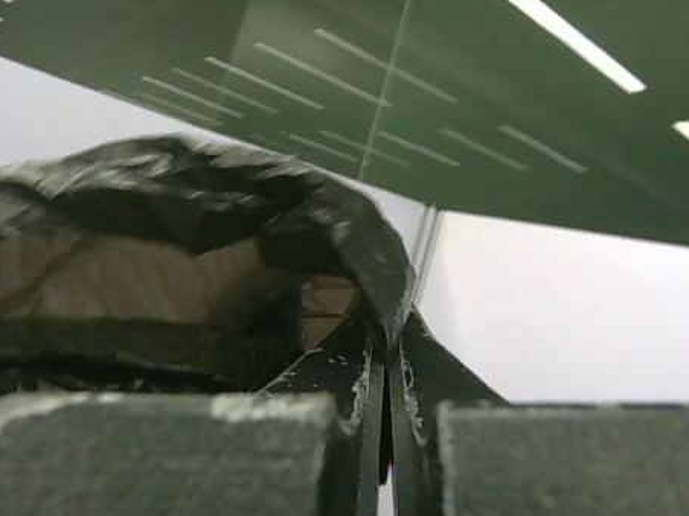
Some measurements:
In this image, the depth of point <622, 274> is roughly 80.0 centimeters.
The distance between the lens and point <430, 40> is 122.3 centimeters.
The distance between the lens and point <506, 251> is 97.3 centimeters.
Of point <119, 413> and point <668, 291>, the one in front from the camera's view is point <119, 413>.
